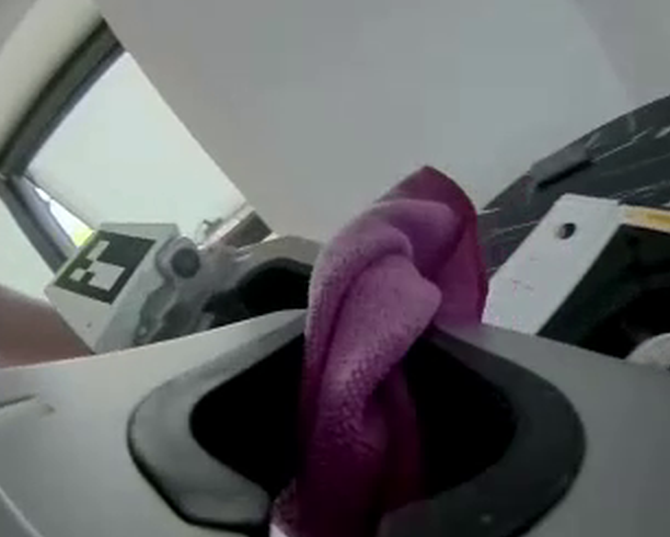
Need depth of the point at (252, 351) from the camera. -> Roughly 3.6 inches.
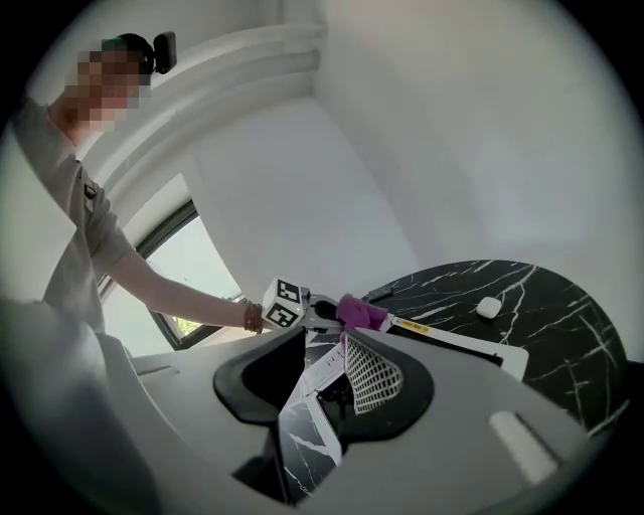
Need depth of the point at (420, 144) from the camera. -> Roughly 20.6 inches.
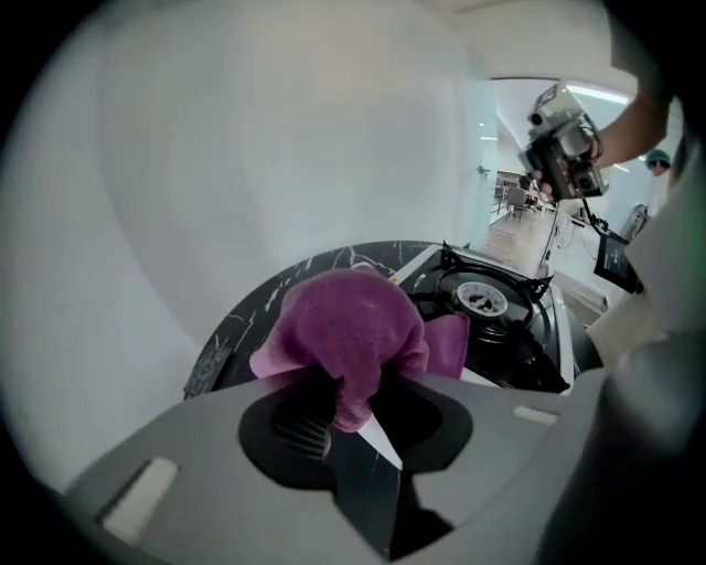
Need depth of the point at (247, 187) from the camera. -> Roughly 19.9 inches.
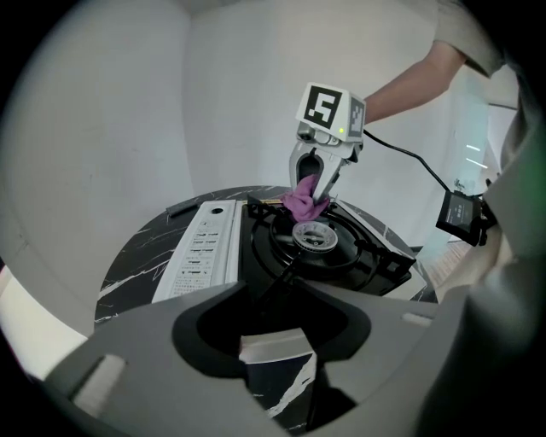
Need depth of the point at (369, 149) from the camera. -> Roughly 25.5 inches.
